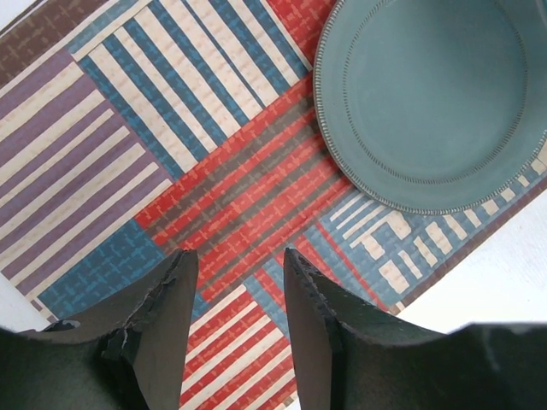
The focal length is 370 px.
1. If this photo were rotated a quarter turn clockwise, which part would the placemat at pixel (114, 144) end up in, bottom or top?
top
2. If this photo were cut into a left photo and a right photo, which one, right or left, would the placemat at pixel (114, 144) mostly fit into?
left
